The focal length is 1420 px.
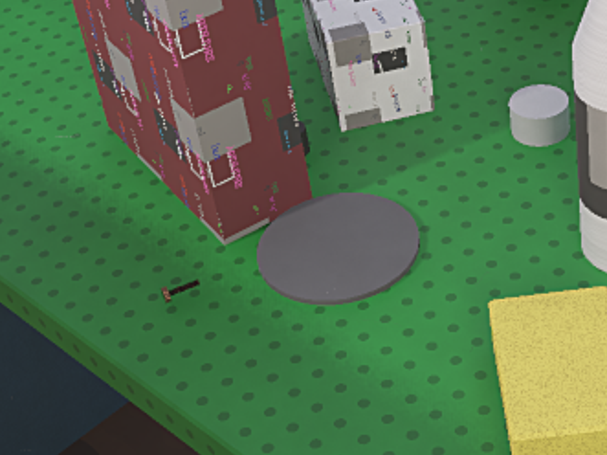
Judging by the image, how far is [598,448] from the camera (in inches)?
27.20

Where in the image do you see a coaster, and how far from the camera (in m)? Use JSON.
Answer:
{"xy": [338, 248], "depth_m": 0.861}

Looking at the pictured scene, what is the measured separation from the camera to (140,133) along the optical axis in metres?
0.941

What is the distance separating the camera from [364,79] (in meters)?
0.937

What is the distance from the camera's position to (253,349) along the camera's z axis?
0.811 m

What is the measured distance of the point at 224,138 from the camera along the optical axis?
84.4cm

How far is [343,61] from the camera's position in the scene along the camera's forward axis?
926 millimetres

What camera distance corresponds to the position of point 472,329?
796 millimetres
